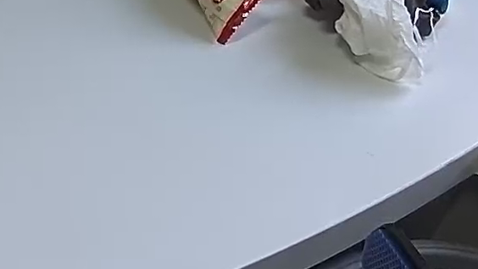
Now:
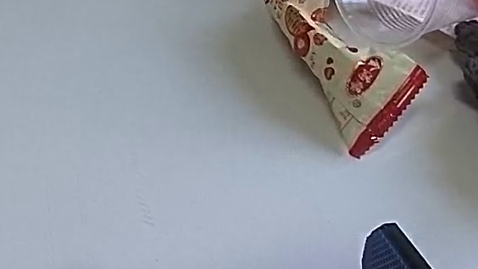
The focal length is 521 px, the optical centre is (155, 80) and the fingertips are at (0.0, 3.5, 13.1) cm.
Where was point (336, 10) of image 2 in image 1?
out of view
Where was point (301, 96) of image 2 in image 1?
[190, 14]
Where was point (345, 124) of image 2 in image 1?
[213, 23]
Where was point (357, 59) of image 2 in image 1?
out of view
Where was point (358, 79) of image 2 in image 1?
out of view
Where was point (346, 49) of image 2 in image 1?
out of view
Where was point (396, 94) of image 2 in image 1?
[244, 1]
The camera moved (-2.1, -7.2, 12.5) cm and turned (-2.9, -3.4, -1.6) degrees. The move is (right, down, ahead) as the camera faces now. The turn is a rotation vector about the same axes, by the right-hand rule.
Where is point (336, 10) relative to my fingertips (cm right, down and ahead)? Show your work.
In image 1: out of view, so can't triangulate
Depth by eye ~ 25.9 cm
Right of the camera ~ 9.5 cm
Down from the camera ~ -3.6 cm
Offset = (right, down, depth) - fingertips = (9.5, -3.6, 25.9) - (0.0, 3.5, 13.1) = (9.5, -7.1, 12.8) cm
Between the fingers? no
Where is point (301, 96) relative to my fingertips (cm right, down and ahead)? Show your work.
In image 1: (190, 14)
Lens distortion: small
Without the rotation = (190, 14) rotated by (2.9, 3.4, 1.6) degrees = (224, -12)
Shift in y = -12 - 96 = -108 px
Pixels from centre = -12 - 80 = -92 px
Depth = (focal length * move down - pixels from centre * move ahead) / shift = (521 * (-7.2) - (-92) * 12.5) / (-108) = (-3751.2 - (-1150)) / (-108) = -2601.2 / (-108) = 24.1 cm
Right of the camera ~ 7.0 cm
Down from the camera ~ 0.8 cm
Offset = (right, down, depth) - fingertips = (7.0, 0.8, 24.1) - (0.0, 3.5, 13.1) = (7.0, -2.7, 11.0) cm
Between the fingers? no
